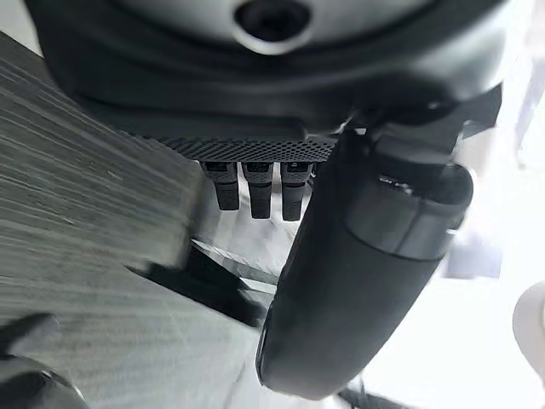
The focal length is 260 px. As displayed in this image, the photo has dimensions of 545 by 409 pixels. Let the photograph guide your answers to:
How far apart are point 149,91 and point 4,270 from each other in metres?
0.710

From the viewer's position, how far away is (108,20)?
50 millimetres

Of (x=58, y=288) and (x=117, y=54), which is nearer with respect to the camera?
(x=117, y=54)

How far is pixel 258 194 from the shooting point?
17.3 centimetres

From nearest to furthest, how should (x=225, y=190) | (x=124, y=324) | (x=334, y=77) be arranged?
(x=334, y=77) < (x=225, y=190) < (x=124, y=324)

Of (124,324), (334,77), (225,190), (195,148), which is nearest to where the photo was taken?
(334,77)

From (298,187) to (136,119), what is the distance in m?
0.099

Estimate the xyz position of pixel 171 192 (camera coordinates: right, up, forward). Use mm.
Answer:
(-350, 71, 798)

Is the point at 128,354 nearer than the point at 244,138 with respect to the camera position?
No

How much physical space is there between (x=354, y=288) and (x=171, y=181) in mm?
821

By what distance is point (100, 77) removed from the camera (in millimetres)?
58

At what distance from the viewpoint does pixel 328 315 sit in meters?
0.073

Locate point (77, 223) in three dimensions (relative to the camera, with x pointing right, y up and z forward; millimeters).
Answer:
(-484, -20, 602)

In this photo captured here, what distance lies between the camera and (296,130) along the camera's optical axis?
62 mm

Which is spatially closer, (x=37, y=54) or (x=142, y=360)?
(x=37, y=54)

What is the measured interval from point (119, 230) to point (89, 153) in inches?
7.97

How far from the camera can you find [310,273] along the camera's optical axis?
0.236ft

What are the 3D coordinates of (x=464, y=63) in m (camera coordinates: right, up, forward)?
(0.034, 0.029, 0.049)

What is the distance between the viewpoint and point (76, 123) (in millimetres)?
571

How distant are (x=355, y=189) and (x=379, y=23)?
0.103 ft

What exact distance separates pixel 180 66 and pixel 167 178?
0.802 metres

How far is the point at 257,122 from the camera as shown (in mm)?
61

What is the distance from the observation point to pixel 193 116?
61 millimetres
